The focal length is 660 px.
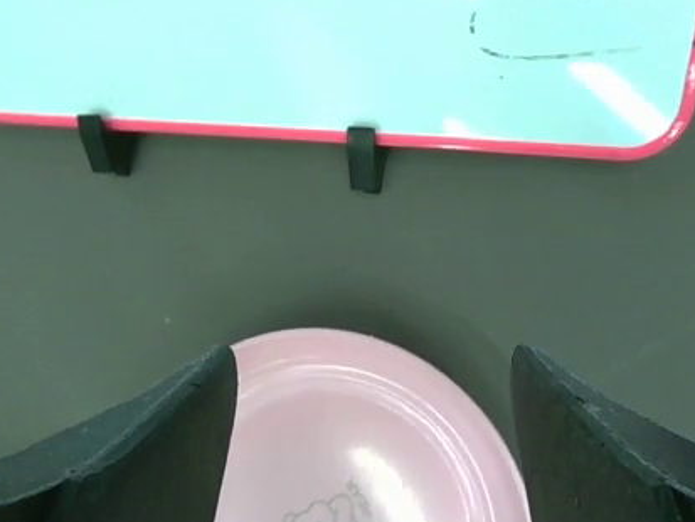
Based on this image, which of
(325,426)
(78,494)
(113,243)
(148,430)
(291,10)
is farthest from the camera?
(113,243)

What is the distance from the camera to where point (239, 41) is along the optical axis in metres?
0.307

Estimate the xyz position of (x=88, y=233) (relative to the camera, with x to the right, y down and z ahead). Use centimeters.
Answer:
(-14.5, -1.6, 38.0)

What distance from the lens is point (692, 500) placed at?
0.212 feet

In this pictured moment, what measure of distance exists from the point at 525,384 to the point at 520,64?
0.183 metres

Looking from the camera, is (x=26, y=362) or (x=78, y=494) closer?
(x=78, y=494)

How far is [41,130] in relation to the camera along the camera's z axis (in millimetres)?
398

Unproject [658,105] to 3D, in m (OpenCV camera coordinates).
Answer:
(0.129, -0.064, 0.265)

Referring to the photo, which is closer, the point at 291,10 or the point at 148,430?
the point at 148,430

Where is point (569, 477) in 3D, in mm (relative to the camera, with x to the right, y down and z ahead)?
(35, 34, 101)

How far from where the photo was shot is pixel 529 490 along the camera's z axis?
0.419ft

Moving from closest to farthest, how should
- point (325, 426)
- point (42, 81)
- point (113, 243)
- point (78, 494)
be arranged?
point (78, 494)
point (325, 426)
point (42, 81)
point (113, 243)

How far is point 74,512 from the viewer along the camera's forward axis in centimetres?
7.2

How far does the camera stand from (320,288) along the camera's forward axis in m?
0.337

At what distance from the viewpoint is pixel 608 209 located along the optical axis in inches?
11.93

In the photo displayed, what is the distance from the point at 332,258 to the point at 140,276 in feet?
0.359

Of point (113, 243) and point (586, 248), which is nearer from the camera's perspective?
point (586, 248)

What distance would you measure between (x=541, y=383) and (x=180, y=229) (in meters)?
0.277

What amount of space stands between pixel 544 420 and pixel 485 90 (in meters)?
0.198

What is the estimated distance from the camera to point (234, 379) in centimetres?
14.7

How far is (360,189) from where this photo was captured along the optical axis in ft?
1.063

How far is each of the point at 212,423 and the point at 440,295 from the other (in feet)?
0.674

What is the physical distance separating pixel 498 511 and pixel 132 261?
0.757ft
